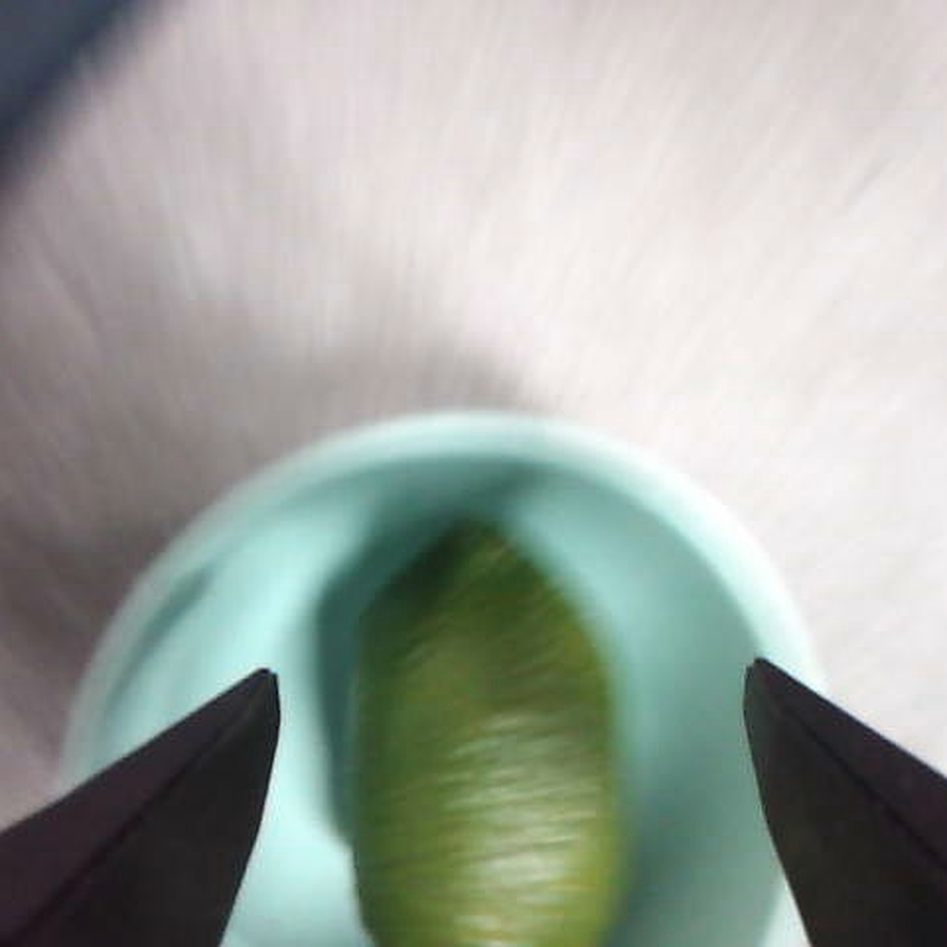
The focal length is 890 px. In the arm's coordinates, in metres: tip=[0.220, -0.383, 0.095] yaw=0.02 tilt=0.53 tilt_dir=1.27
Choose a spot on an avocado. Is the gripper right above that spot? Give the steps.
Avocado: pixel (486, 768)
Going straight down, the gripper lands at: (490, 673)
Offset right in the image: about -0.001 m
Offset up in the image: about -0.015 m
Image right, in the arm's axes = (cos(yaw), sin(yaw)) = (cos(0.02), sin(0.02)) = (1.000, 0.020)
Image up, in the arm's axes = (-sin(yaw), cos(yaw)) = (-0.020, 1.000)
Move = offset right * image right + offset up * image up = -0.001 * (1.000, 0.020) + (-0.015) * (-0.020, 1.000) = (-0.001, -0.015) m
Goal = tip + move = (0.220, -0.383) + (-0.001, -0.015) = (0.219, -0.398) m
Distance to move = sqrt((-0.001)^2 + (-0.015)^2) = 0.015 m
Lined up (within 0.02 m)? 0.015 < 0.02, so yes
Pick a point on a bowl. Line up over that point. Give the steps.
Bowl: pixel (462, 433)
Going straight down, the gripper lands at: (490, 673)
Offset right in the image: about -0.006 m
Offset up in the image: about 0.040 m
Image right, in the arm's axes = (cos(yaw), sin(yaw)) = (cos(0.02), sin(0.02)) = (1.000, 0.020)
Image up, in the arm's axes = (-sin(yaw), cos(yaw)) = (-0.020, 1.000)
Move = offset right * image right + offset up * image up = -0.006 * (1.000, 0.020) + 0.040 * (-0.020, 1.000) = (-0.007, 0.040) m
Goal = tip + move = (0.220, -0.383) + (-0.007, 0.040) = (0.213, -0.343) m
Distance to move = sqrt((-0.007)^2 + 0.040^2) = 0.041 m
Lined up before moving (within 0.02 m)? 0.041 >= 0.02, so no
